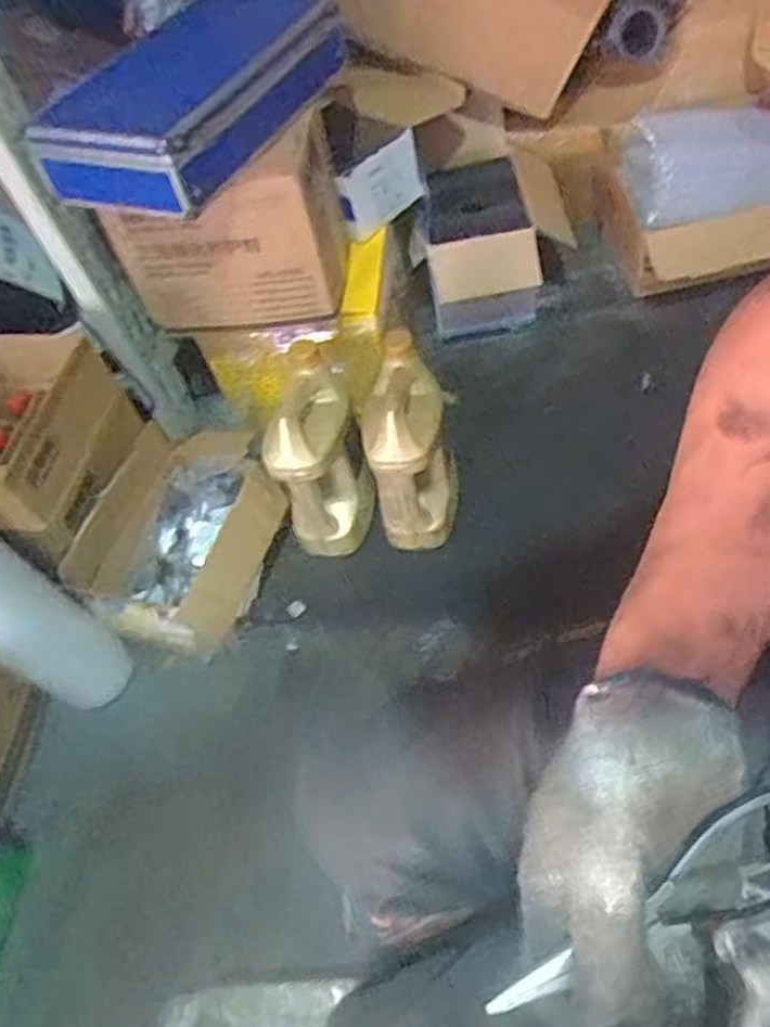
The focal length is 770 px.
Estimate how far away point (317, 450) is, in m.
1.168
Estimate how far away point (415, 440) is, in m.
1.172
